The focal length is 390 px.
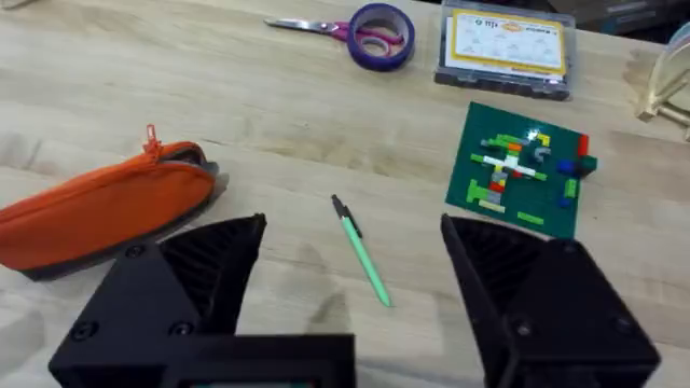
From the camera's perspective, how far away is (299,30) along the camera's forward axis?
0.599 meters

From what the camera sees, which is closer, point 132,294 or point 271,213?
point 132,294

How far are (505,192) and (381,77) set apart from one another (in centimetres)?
23.6

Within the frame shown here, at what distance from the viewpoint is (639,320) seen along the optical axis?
17.64 inches

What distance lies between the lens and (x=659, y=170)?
20.69 inches

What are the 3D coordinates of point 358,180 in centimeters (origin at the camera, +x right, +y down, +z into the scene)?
(1.1, -1.0, 50.5)

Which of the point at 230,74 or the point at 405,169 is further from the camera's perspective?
the point at 230,74

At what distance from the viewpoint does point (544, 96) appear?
559mm

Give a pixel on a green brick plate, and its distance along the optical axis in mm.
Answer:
(522, 177), 505 mm

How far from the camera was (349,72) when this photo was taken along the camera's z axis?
22.49 inches

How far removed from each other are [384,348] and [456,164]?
0.246m

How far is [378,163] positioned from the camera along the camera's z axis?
1.691ft

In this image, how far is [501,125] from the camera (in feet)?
1.773

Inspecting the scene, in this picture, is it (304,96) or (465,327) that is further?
(304,96)

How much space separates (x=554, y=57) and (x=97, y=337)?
0.606m

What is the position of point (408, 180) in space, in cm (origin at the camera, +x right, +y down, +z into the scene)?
(7.5, -1.0, 50.8)

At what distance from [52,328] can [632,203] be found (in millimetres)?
701

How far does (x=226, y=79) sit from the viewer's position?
560mm
